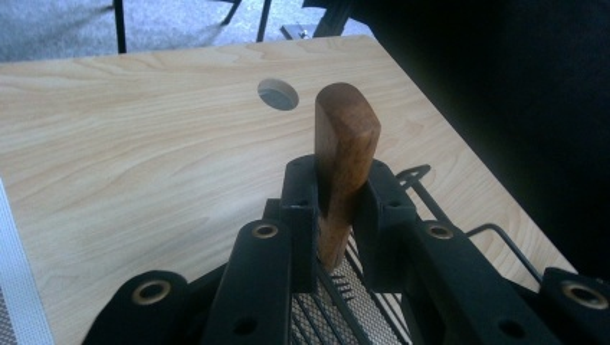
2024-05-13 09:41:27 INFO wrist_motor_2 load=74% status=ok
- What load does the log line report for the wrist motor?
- The log line reports a load of 74%.
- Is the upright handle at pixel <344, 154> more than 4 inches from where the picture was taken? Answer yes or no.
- No.
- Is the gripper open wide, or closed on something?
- Closed on something
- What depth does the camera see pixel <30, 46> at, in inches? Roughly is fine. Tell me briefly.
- Along the camera's viewing axis, pixel <30, 46> is 37 inches out.
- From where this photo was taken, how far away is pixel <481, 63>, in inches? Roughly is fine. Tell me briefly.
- The distance from the camera to pixel <481, 63> is 44 inches.
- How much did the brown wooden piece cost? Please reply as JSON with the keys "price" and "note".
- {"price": null, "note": "The photo doesn't show what it cost, so I can't tell."}
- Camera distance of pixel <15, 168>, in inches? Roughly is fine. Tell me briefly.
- Seen from the camera, pixel <15, 168> lies at a depth of 9 inches.
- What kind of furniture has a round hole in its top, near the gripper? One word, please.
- Table
